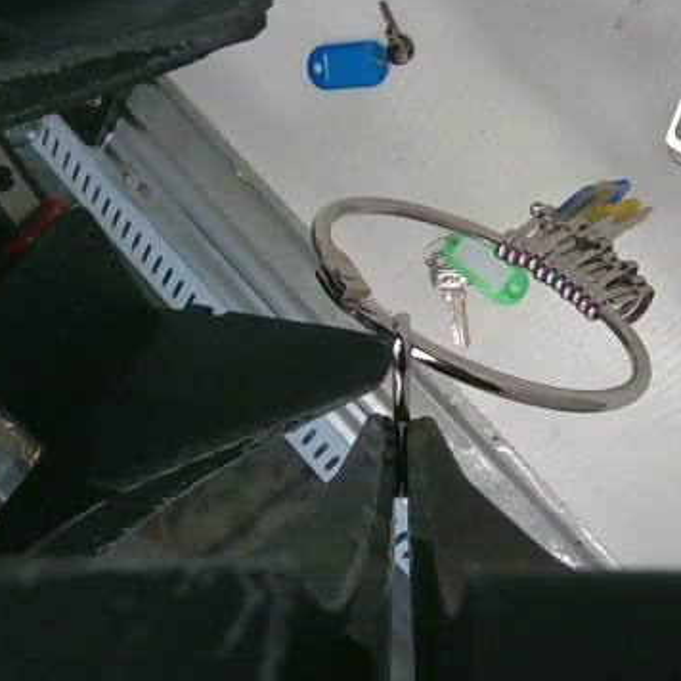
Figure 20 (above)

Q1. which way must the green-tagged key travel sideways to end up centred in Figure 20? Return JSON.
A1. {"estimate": "left"}

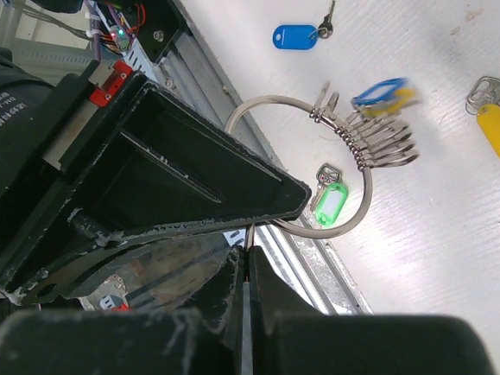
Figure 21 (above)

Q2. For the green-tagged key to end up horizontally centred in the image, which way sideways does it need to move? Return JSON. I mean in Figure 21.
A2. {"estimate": "left"}

